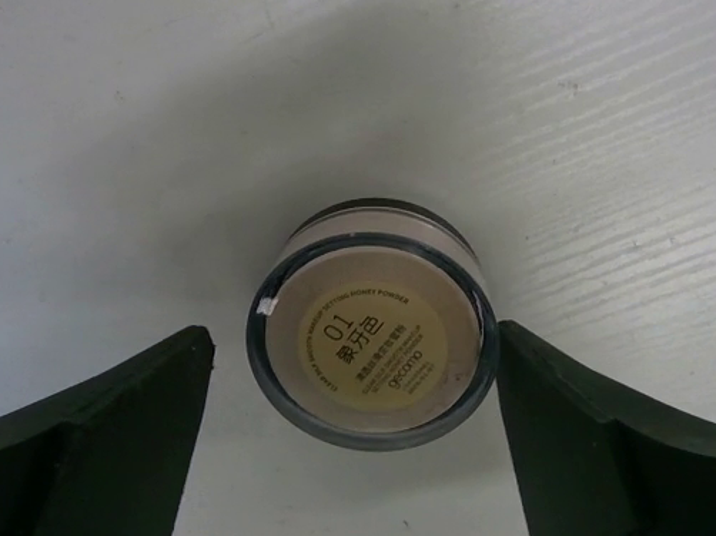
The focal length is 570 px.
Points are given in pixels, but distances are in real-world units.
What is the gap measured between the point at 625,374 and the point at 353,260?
9.4 cm

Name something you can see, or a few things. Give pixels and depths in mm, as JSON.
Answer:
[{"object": "white tabletop", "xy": [653, 86], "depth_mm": 134}, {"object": "small round compact", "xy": [371, 324], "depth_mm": 137}]

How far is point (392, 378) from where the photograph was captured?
14.2 cm

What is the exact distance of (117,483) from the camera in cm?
9.6

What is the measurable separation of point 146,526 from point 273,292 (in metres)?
0.056

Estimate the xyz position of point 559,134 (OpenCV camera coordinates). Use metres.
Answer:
(0.051, -0.034, 0.141)

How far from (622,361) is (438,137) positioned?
0.086 m

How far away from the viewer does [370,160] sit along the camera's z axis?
148mm

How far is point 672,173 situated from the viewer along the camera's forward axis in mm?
142

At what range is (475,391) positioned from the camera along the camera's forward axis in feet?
0.467

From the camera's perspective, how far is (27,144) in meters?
0.154

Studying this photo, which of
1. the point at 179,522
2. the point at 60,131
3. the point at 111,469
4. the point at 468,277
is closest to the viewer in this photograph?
the point at 111,469

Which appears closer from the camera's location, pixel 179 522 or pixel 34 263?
pixel 34 263

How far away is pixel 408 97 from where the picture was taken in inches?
5.53

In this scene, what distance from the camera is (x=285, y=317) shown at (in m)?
0.139

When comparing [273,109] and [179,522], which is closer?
[273,109]

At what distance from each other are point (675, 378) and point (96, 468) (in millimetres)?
156

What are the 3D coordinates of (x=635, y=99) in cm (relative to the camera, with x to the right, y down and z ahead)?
(6.8, -4.1, 13.5)
